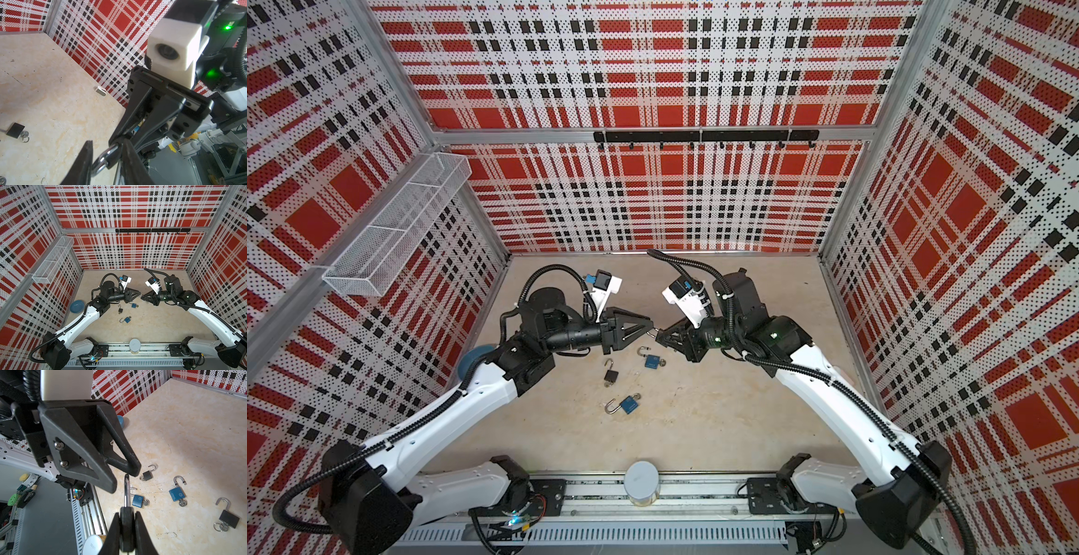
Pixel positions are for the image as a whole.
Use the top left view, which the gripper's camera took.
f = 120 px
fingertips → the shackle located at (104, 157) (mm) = 21
